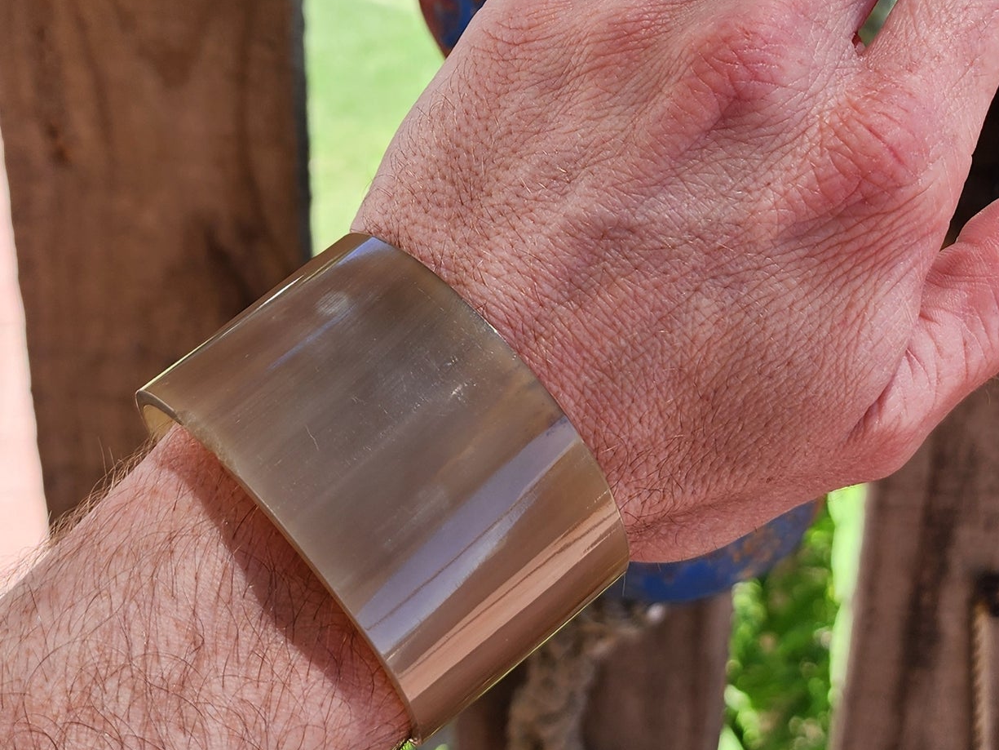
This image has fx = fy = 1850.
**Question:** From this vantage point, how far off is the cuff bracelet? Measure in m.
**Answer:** 0.284 m.

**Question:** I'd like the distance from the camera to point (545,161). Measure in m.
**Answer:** 0.298 m.

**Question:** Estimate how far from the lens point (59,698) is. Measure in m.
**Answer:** 0.292 m.

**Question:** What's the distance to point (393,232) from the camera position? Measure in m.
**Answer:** 0.302 m.

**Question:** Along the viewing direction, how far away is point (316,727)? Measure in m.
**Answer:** 0.290 m.

